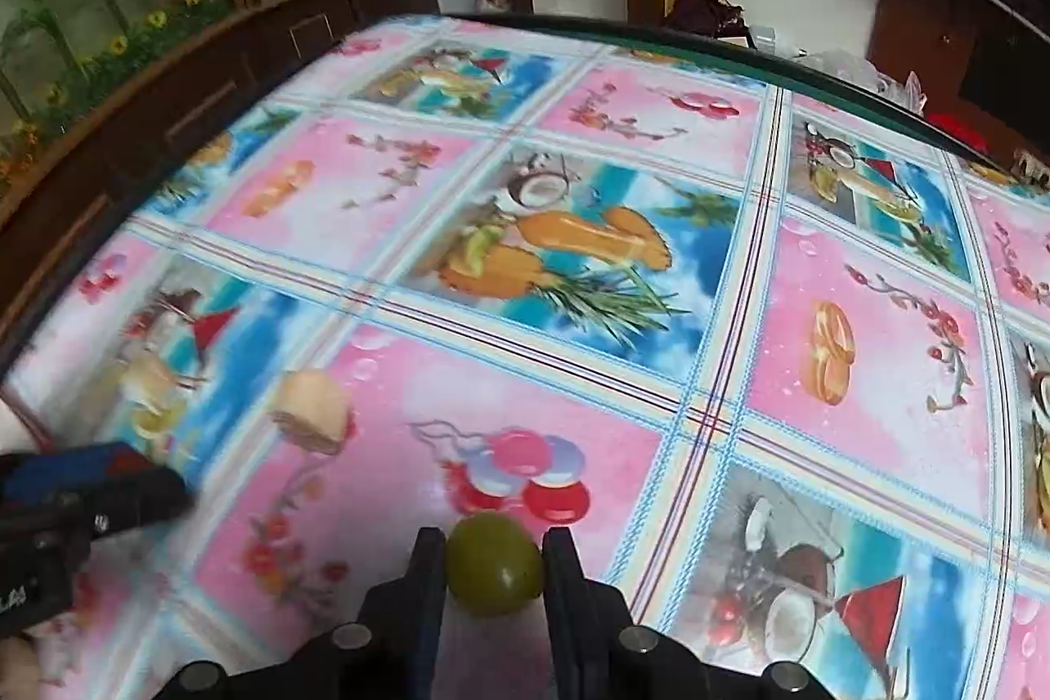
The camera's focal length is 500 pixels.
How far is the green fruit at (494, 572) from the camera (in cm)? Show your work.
True size: about 2.4 cm
Edge pixels: (492, 513), (496, 615)
Size in pixels = sqrt((496 - 492)^2 + (615 - 513)^2) = 102 px
Depth = focal length * true size / size in pixels = 500 * 2.4 / 102 = 11.8 cm
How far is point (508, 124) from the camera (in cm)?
25.9
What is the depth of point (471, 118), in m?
0.269
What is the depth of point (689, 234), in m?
0.198
